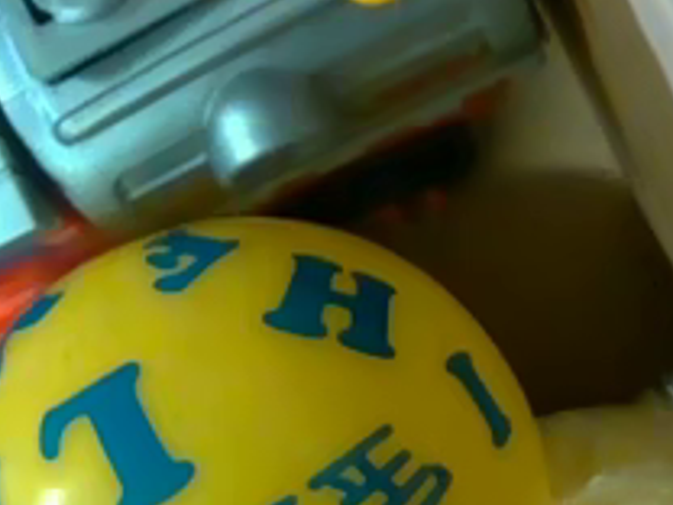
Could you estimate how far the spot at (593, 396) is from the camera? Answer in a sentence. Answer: The estimated depth of the spot at (593, 396) from the camera is 158 mm.
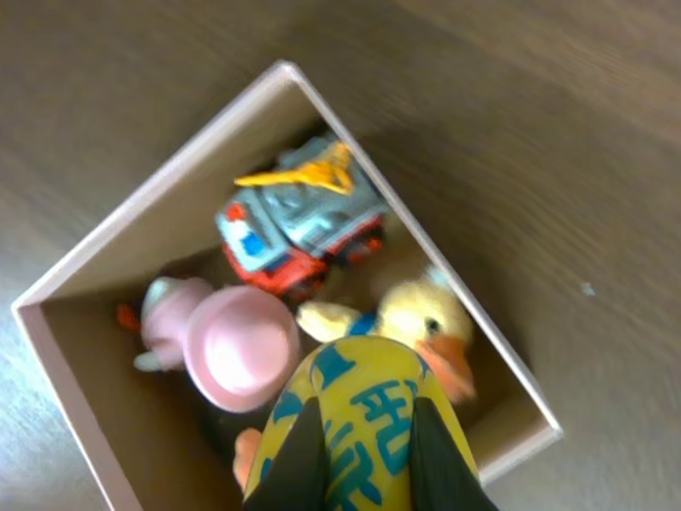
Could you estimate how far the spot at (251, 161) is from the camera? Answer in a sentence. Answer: The estimated depth of the spot at (251, 161) from the camera is 248 mm.
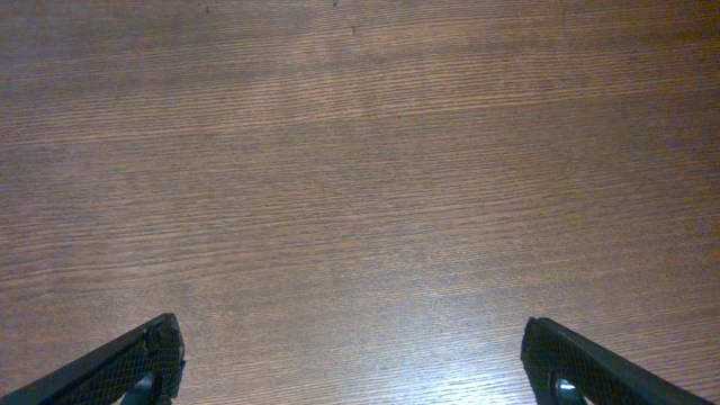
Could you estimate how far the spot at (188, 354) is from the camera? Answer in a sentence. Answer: The estimated depth of the spot at (188, 354) from the camera is 254 mm.
